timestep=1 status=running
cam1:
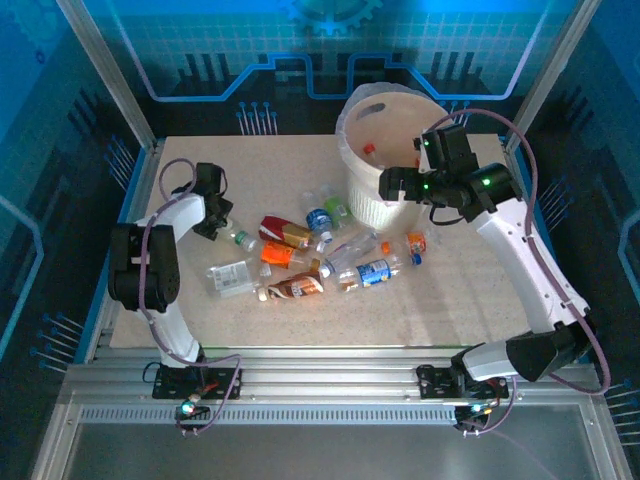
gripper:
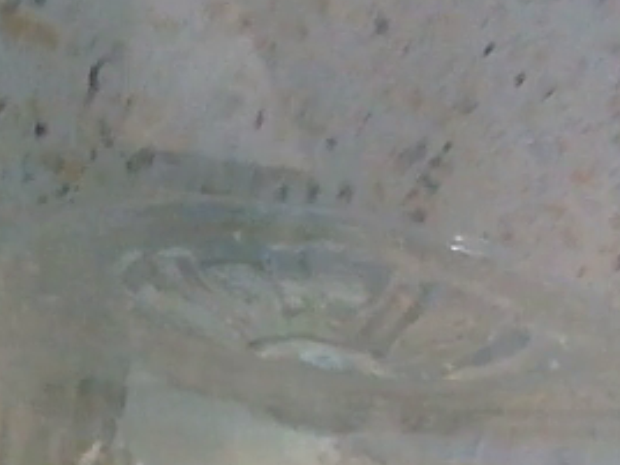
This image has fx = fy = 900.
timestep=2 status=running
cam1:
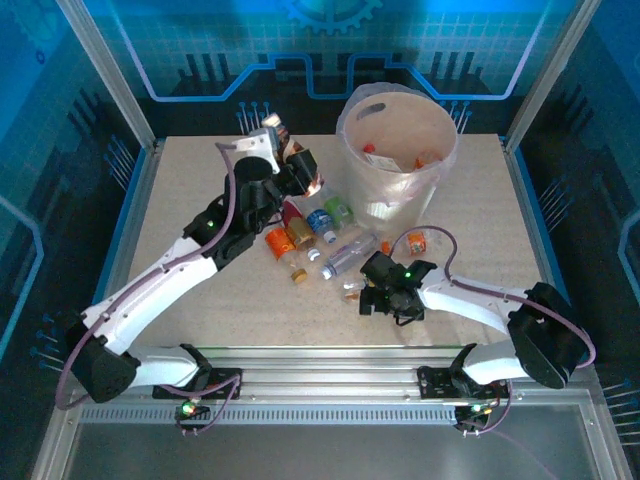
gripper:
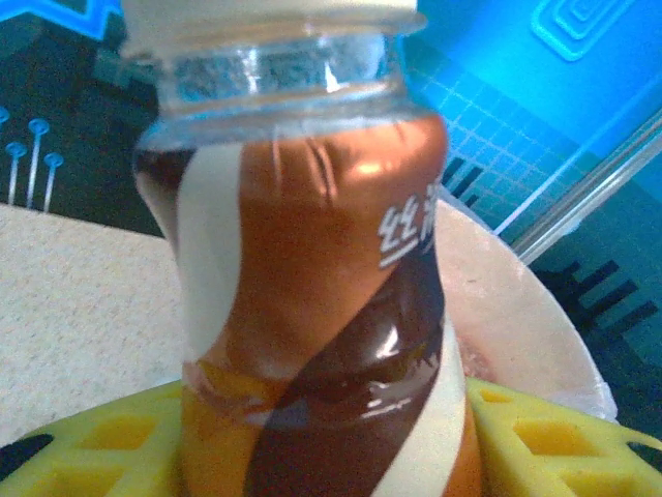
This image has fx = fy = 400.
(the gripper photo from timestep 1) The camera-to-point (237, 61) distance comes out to 12.5 cm.
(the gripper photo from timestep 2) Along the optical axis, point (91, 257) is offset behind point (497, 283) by 7.1 cm.
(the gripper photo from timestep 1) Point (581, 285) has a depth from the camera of 14.9 cm.
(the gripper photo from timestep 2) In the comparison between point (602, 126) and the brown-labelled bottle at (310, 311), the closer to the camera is the brown-labelled bottle at (310, 311).
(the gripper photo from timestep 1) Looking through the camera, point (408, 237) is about 13.7 cm away.
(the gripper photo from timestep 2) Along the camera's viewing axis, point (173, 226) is 5.6 cm out.
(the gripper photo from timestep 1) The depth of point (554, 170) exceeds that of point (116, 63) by 2.3 cm.
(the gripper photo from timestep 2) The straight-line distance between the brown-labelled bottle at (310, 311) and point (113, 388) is 45.2 cm.
